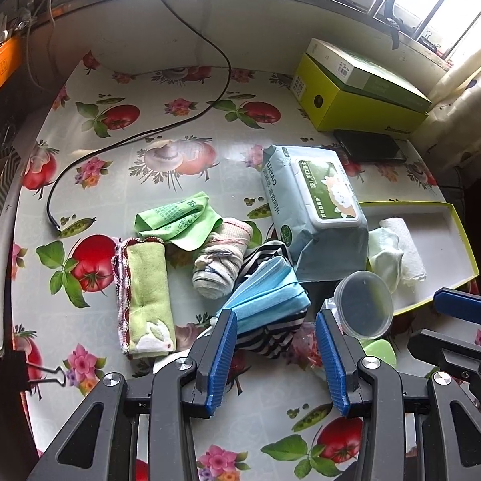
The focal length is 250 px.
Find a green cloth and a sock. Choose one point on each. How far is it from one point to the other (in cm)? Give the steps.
Green cloth: pixel (185, 224), depth ≈ 25.5 cm
Sock: pixel (219, 260), depth ≈ 22.8 cm
Difference across the image ≈ 5.8 cm
Depth difference = 25.5 − 22.8 = 2.7 cm
Distance = √(difference across the image² + depth difference²) = √(5.8² + 2.7²) = 6.4 cm
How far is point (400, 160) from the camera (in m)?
0.438
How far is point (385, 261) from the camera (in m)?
0.267
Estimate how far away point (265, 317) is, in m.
0.219
